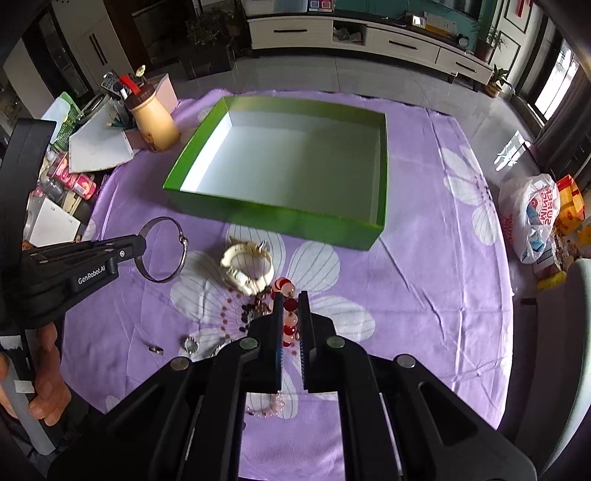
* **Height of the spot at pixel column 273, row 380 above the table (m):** 0.203
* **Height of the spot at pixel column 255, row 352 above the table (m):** 0.197
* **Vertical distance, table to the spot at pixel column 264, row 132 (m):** 0.000
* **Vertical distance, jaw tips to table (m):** 0.140
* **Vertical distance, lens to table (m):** 0.274
